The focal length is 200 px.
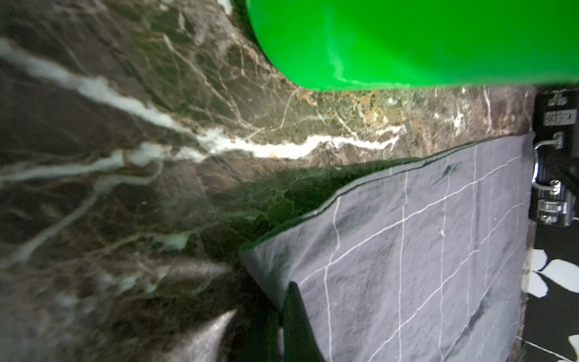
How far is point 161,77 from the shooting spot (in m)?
0.07

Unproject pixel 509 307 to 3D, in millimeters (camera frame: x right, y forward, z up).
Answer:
(468, 423, -256)

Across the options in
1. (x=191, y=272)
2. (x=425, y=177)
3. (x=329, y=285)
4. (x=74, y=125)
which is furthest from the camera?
(x=425, y=177)

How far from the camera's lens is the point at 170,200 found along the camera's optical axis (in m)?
0.08

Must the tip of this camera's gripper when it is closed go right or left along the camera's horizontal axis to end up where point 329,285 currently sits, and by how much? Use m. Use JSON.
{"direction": "right", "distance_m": 0.026}

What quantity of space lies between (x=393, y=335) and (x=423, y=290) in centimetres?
5.1

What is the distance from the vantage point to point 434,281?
0.20 metres

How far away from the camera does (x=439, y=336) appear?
0.22 meters

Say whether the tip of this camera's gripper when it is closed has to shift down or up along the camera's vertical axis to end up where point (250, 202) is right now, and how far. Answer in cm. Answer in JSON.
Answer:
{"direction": "up", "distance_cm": 3.9}

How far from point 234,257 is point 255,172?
1.48 inches

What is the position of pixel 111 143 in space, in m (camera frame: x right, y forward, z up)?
(-0.057, 0.066, 0.010)

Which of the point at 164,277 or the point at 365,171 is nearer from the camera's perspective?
the point at 164,277

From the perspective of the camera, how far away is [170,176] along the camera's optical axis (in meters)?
0.08

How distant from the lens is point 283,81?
0.325 ft

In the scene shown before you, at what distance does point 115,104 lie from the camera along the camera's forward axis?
0.07m

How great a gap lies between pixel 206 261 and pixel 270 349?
40mm

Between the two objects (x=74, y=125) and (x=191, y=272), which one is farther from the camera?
(x=191, y=272)

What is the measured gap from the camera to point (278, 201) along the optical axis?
0.336 ft

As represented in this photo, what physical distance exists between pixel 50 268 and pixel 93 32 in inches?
2.69

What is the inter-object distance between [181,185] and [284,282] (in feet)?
0.21

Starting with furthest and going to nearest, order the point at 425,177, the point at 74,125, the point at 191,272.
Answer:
the point at 425,177
the point at 191,272
the point at 74,125

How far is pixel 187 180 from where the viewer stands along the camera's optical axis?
79 mm

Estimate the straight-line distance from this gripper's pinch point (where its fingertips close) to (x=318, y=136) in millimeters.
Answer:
76

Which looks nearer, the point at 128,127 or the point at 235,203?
the point at 128,127

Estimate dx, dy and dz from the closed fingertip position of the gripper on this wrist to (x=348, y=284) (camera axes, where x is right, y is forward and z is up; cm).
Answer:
(4.1, 3.6, -1.5)

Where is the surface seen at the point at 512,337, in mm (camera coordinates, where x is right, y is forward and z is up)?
(523, 467, -346)

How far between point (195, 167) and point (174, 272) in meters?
0.04
